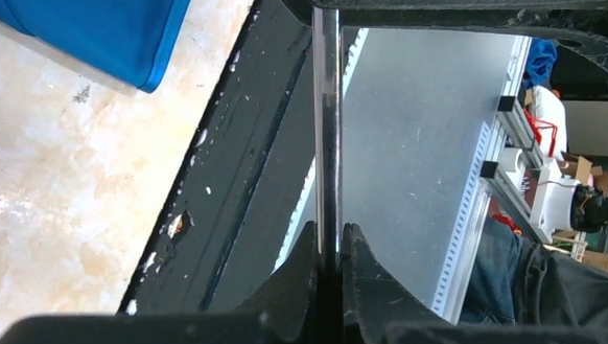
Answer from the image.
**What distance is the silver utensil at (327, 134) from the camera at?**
3.9 inches

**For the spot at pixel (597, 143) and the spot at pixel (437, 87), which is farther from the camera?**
the spot at pixel (597, 143)

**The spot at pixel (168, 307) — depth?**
12.8 inches

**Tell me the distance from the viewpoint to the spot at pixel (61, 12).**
9.4 inches

